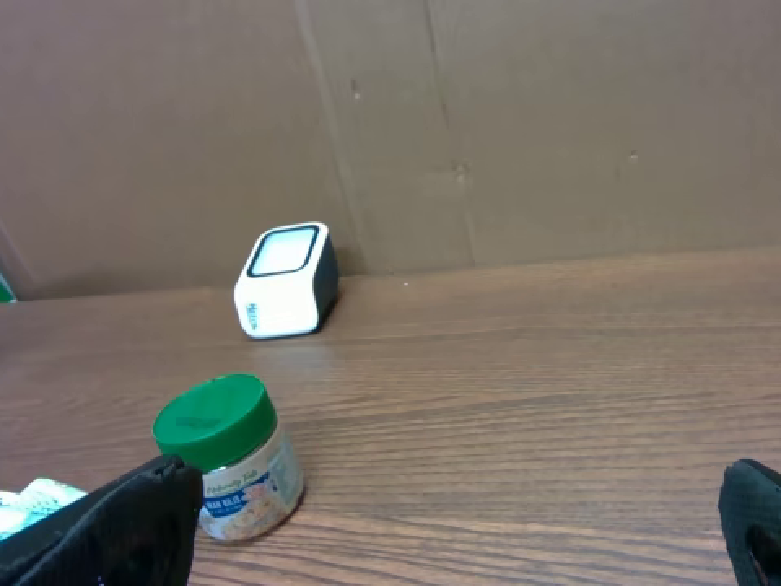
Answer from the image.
Q1. Lateral offset direction of the jar relative to the TCP: left or right? Answer in a sentence.
A1. With the gripper as reference, the jar sits to the left.

Q2. How far ahead of the fingertips is the jar, measured along the gripper's pointing direction? Answer in a sentence.
A2. Only counting the approach direction, the jar is forward of the fingertip plane by 16.7 centimetres.

